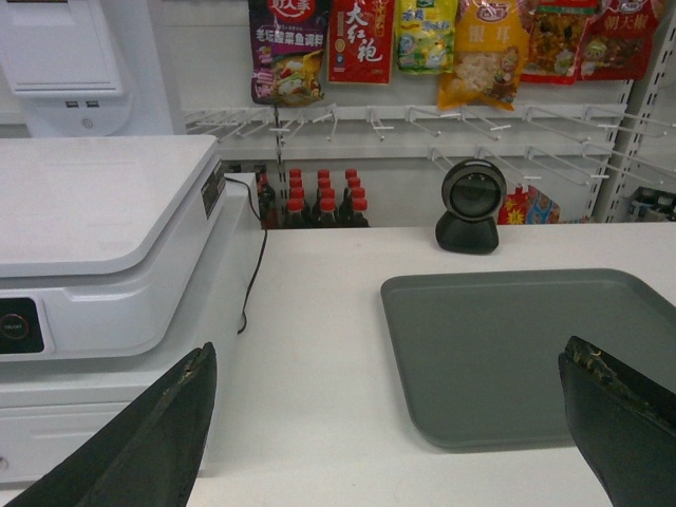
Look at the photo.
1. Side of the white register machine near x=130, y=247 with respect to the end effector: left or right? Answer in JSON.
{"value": "left"}
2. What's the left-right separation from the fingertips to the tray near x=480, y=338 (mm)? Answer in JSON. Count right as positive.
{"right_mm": 138}
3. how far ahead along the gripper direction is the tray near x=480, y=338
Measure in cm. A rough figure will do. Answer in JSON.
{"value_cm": 29}
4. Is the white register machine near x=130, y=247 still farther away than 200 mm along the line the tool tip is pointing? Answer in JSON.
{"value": false}
